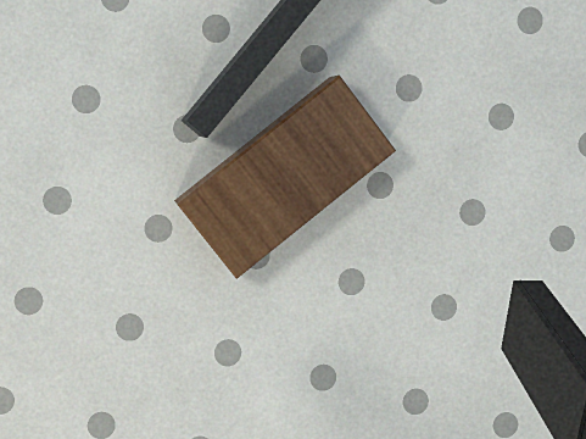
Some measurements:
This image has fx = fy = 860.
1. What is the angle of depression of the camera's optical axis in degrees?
About 77 degrees
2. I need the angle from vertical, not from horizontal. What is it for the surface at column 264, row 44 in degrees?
About 90 degrees
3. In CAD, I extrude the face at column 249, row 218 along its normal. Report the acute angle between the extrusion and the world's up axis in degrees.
About 0 degrees
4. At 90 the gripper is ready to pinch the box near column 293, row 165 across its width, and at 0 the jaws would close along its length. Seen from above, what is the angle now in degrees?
About 40 degrees
